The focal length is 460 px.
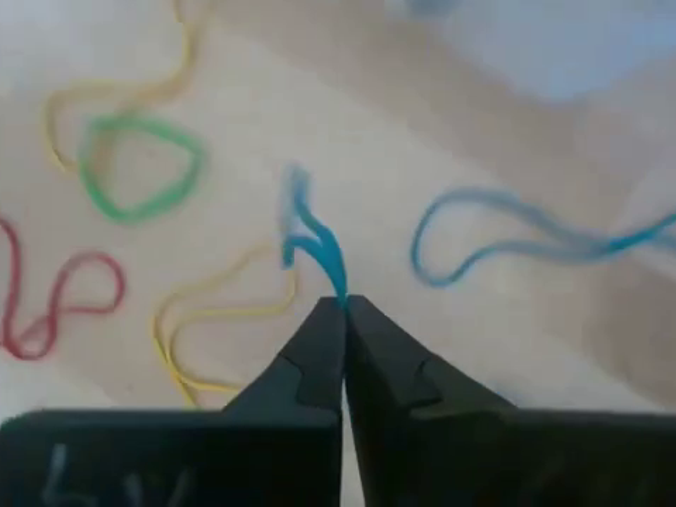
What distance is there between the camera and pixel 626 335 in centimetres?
20.6

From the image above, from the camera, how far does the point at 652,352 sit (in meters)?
0.206

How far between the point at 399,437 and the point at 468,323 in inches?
6.05

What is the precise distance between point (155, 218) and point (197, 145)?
4.2 centimetres

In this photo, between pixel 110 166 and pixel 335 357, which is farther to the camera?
pixel 110 166

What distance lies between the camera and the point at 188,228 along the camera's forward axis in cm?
21.8

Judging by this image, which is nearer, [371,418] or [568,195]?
[371,418]

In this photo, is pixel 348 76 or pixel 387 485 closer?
pixel 387 485

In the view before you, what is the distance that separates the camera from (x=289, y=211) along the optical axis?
216 millimetres

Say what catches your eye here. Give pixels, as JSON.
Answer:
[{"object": "blue rubber band", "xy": [316, 247]}]

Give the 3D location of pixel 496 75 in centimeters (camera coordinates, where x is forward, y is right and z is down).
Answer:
(21.5, 7.1, -8.1)

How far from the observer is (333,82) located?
0.219 m

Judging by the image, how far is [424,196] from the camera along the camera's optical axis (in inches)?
8.41

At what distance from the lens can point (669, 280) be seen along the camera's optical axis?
8.14 inches

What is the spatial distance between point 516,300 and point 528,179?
5.4cm

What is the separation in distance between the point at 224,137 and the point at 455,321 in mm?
139

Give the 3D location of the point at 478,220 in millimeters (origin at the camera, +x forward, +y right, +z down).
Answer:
(212, 62, -15)

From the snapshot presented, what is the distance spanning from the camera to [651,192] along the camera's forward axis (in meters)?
0.209
